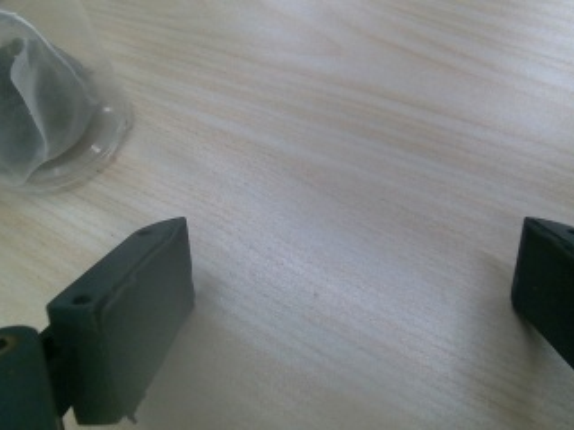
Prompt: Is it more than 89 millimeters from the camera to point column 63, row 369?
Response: nope

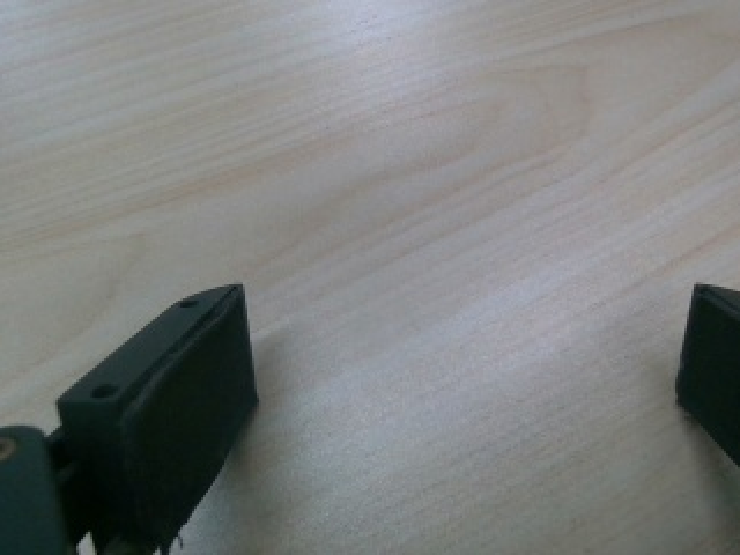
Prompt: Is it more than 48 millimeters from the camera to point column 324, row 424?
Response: yep

